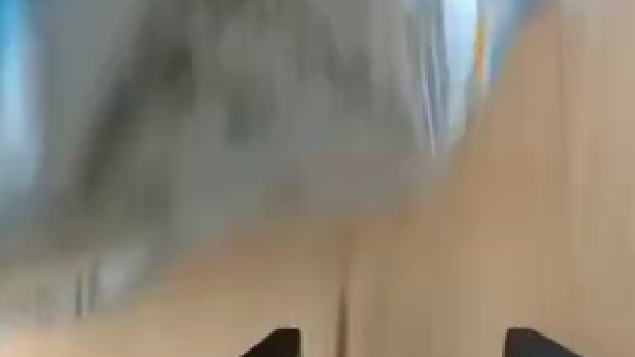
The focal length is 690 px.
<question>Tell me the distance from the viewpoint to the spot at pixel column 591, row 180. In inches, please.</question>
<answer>about 4.5 inches</answer>
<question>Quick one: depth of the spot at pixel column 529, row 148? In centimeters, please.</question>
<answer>about 12.0 centimeters</answer>
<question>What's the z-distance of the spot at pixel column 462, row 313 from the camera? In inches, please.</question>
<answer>about 4.7 inches</answer>
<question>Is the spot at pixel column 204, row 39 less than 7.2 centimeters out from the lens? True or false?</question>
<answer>false</answer>
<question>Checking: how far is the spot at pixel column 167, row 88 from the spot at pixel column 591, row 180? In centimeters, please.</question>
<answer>about 8.5 centimeters</answer>
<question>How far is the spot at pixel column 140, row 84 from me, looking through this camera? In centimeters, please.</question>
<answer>about 14.8 centimeters</answer>
